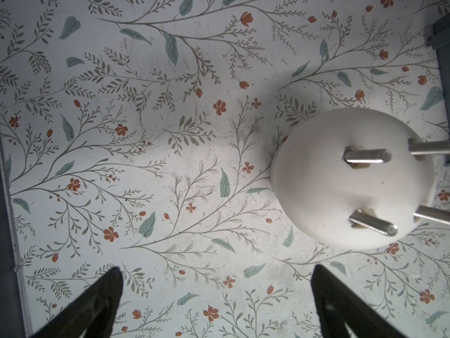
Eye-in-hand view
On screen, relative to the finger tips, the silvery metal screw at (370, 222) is higher.
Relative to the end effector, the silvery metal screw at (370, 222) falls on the right.
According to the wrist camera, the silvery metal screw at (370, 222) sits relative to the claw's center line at 8 mm up.
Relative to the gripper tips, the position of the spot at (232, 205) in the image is higher.
